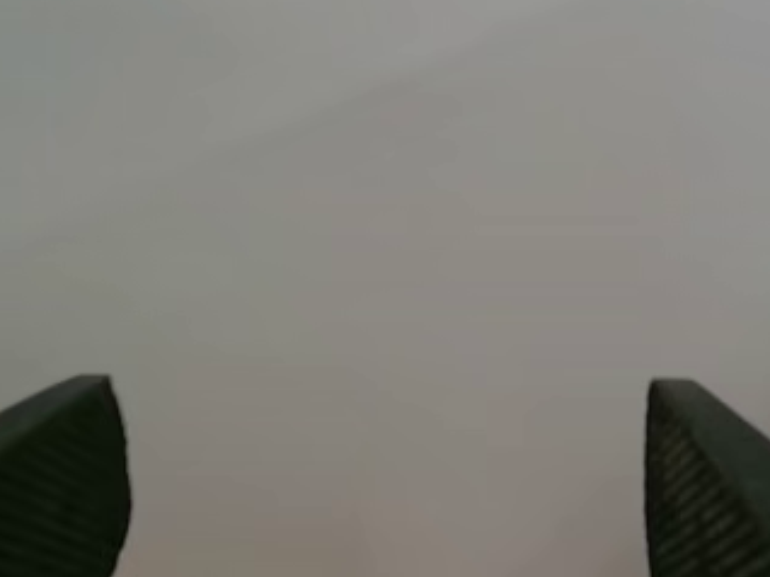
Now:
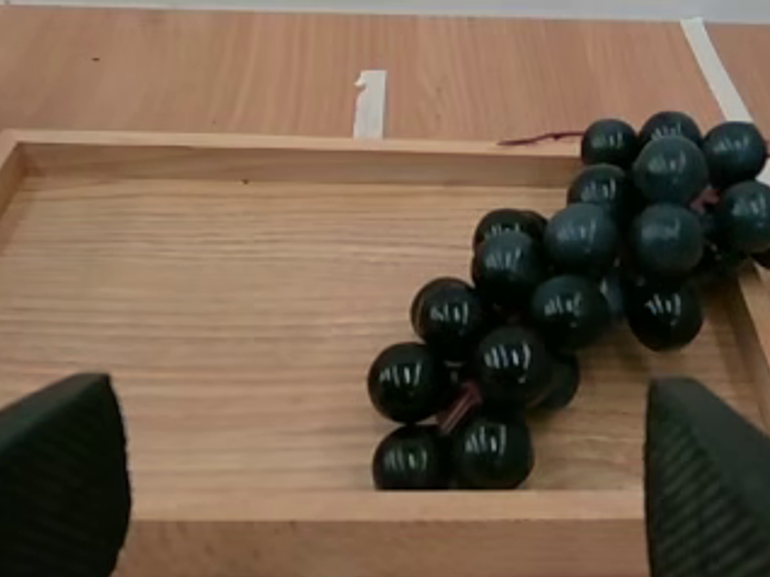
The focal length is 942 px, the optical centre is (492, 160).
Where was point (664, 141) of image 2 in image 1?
out of view
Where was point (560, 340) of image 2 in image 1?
out of view
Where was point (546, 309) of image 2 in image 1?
out of view
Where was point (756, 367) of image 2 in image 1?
out of view
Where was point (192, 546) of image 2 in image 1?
out of view
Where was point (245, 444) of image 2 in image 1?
out of view
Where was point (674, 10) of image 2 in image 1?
out of view
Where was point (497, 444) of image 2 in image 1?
out of view
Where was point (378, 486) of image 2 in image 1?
out of view
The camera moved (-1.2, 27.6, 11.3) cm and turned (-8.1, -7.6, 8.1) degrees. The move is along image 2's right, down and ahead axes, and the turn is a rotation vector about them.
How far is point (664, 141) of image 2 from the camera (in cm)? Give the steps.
Match in image 1: out of view, so can't triangulate
Estimated depth ≈ 27.8 cm
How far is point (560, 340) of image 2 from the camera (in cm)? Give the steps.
Match in image 1: out of view, so can't triangulate
Estimated depth ≈ 24.5 cm
